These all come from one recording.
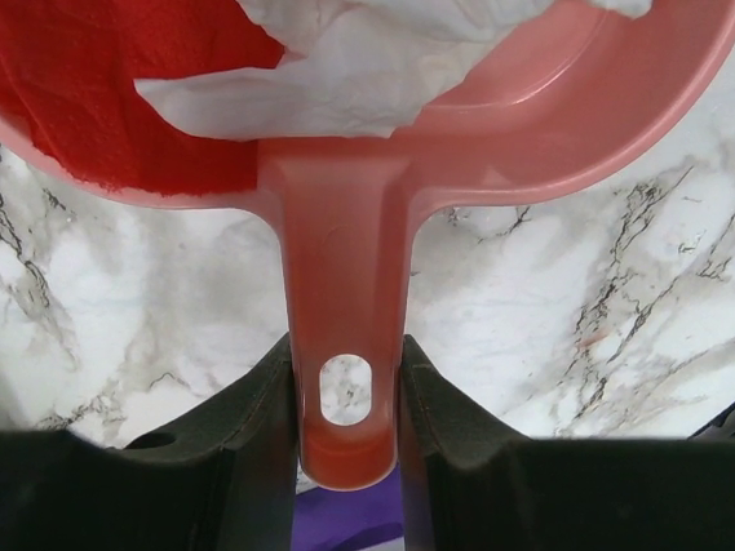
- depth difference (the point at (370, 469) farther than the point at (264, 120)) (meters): 0.04
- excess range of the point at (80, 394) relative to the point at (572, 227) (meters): 0.05
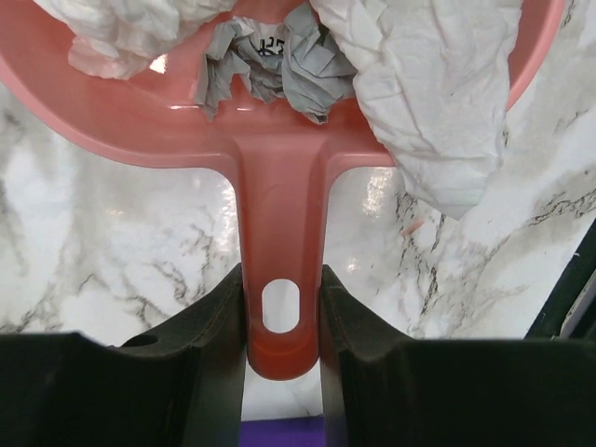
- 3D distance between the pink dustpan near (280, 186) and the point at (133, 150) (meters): 0.04
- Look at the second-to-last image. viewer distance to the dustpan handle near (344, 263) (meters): 0.10
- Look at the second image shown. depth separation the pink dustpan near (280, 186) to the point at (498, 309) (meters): 0.10
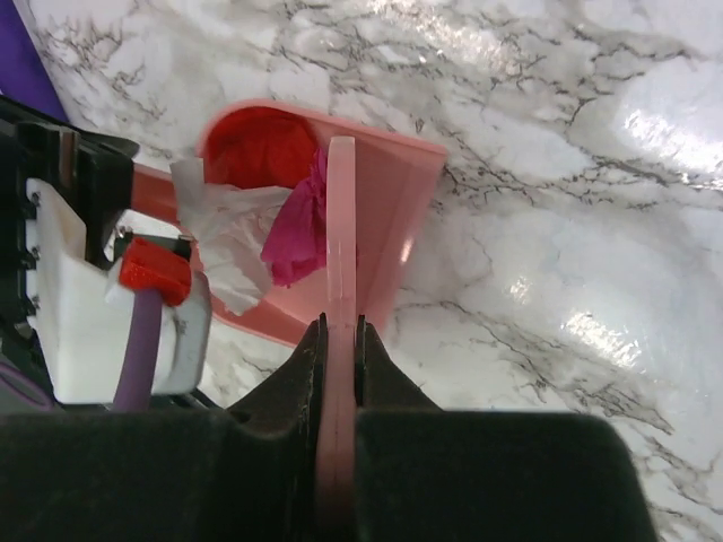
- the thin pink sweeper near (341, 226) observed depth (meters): 0.15
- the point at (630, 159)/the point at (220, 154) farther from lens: point at (220, 154)
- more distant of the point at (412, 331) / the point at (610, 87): point at (412, 331)
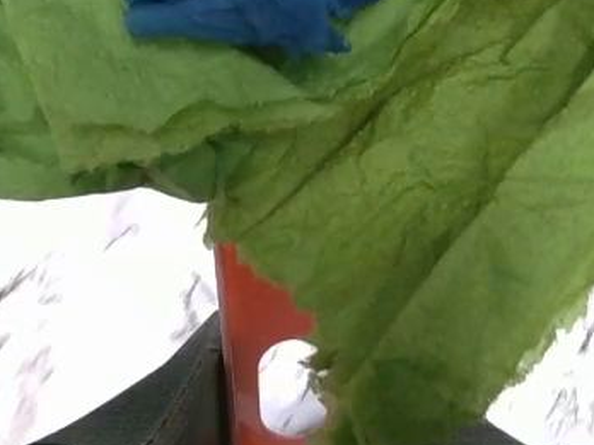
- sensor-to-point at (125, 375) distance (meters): 0.28
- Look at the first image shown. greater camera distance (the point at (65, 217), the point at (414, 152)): point at (65, 217)
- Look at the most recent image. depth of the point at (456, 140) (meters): 0.09
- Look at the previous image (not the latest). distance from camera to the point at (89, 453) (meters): 0.03
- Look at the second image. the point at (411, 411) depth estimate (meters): 0.03
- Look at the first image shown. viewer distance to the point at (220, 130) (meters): 0.09
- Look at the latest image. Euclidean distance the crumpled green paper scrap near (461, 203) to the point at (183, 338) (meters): 0.20
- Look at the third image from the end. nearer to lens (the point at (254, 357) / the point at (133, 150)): point at (133, 150)
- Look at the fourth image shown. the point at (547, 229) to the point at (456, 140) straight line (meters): 0.02
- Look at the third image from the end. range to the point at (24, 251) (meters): 0.19
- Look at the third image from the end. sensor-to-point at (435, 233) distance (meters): 0.19
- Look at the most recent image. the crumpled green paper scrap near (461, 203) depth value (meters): 0.09
